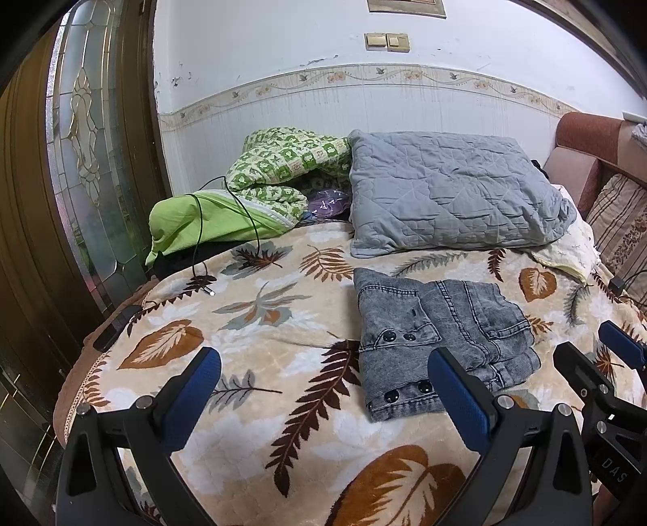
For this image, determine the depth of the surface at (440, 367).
Depth: 10 centimetres.
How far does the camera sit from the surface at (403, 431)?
About 21 centimetres.
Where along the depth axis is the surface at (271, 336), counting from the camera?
That's 34 centimetres.
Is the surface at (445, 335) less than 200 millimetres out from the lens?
No.
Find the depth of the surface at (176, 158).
Looks like 95 centimetres.
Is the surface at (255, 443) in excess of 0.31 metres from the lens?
No.
